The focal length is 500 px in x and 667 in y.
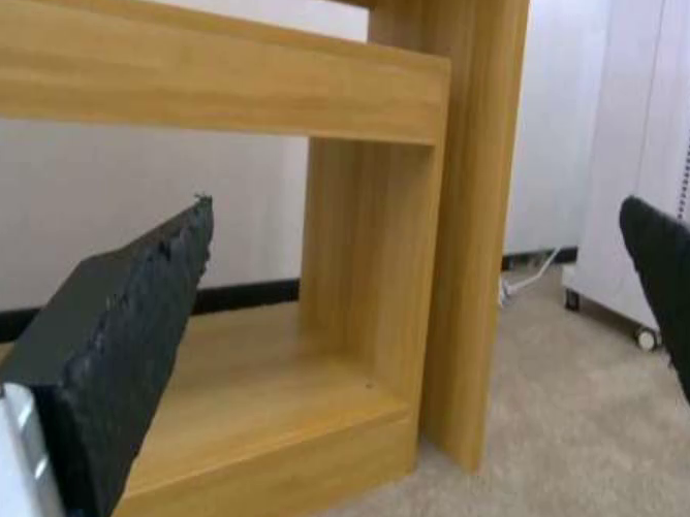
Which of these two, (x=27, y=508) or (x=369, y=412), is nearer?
(x=27, y=508)

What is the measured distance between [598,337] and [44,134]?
139.2cm

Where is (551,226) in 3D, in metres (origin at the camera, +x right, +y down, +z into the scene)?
(0.813, -0.096, 1.924)

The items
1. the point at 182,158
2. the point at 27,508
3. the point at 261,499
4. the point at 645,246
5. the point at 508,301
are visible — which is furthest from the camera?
the point at 508,301

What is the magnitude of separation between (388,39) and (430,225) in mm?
348

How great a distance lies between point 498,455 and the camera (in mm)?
871

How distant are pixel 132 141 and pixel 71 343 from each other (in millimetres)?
1111

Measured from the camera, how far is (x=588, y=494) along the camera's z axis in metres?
0.800

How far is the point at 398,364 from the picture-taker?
0.808 meters

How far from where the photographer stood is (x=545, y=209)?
1.887 m

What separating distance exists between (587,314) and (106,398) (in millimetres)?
1652

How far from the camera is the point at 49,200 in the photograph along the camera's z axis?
1039 millimetres

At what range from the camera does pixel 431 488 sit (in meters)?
0.787

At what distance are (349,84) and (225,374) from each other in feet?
1.355

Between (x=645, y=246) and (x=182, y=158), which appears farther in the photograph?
(x=182, y=158)

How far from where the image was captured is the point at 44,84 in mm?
460

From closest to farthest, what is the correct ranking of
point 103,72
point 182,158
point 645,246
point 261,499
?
point 645,246, point 103,72, point 261,499, point 182,158

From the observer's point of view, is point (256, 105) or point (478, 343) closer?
point (256, 105)

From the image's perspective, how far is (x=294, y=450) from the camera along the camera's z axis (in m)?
0.688

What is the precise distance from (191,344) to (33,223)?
41.3cm

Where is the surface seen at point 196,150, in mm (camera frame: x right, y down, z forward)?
(-337, -188, 1162)

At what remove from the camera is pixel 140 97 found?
1.650 ft

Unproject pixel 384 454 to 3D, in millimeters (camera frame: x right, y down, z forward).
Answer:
(62, 222, 775)
